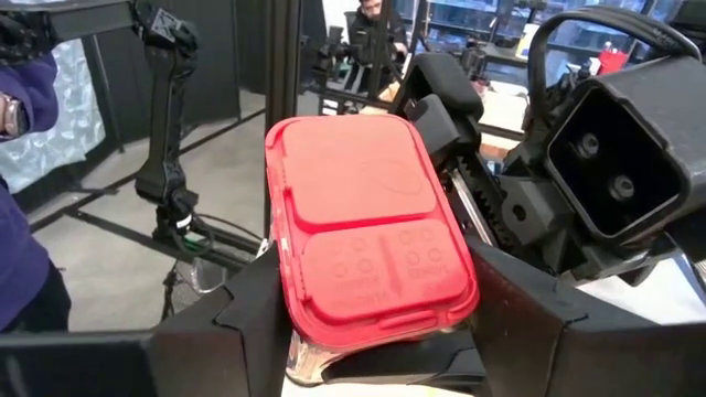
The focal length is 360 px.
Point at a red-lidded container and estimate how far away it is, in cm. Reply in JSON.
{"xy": [381, 287], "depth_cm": 7.9}
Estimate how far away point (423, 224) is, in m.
0.089
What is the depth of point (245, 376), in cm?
6.1
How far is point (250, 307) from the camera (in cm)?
6.6
